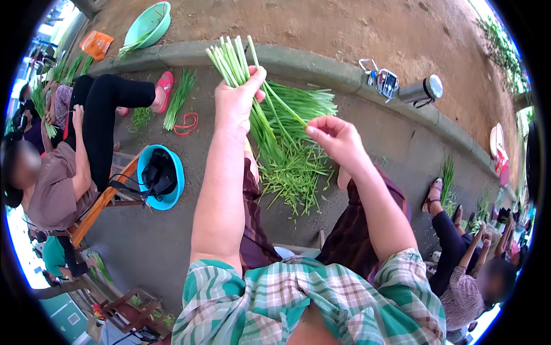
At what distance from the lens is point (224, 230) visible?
0.261m

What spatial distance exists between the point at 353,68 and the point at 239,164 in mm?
663

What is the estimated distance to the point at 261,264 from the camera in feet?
1.198

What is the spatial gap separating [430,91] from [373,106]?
36.3 cm

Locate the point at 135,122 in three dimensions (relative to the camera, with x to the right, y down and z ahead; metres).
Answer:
(-0.859, -0.260, 0.831)

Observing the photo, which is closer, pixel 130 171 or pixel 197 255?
pixel 197 255

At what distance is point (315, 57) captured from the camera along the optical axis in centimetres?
62.1

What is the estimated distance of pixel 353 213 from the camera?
43.1 centimetres

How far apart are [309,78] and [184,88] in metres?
0.644

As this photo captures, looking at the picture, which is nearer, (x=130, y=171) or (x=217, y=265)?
(x=217, y=265)

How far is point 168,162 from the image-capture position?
755mm

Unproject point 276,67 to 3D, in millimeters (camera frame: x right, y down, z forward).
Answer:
(15, -416, 682)

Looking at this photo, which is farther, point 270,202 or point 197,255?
point 270,202

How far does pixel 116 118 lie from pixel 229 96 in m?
1.229

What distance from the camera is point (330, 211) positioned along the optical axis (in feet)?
2.615

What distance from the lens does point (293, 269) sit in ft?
0.933

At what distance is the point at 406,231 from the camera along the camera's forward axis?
237 millimetres

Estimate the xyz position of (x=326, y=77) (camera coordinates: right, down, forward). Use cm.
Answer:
(22.5, -36.3, 65.5)

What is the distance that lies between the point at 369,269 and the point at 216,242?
353 mm

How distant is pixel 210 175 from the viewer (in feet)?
0.834

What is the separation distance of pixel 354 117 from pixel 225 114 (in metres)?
0.706
